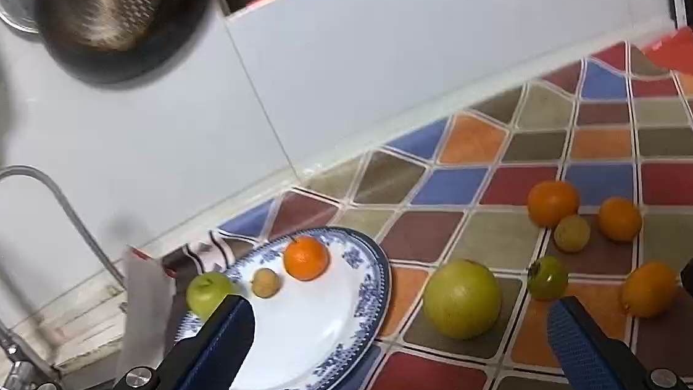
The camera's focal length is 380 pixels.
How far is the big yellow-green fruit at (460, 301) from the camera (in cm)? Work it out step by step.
Physical span ≈ 4.8 cm
Opposite edges: (436, 328), (490, 270)
Apparent span = √((490 - 436)² + (328 - 270)²) = 79 px
Depth = focal length · physical span / apparent span = 380 · 4.8 / 79 = 23.1 cm
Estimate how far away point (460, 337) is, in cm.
22.0
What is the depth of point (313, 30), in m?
0.378
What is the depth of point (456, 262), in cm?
23.0
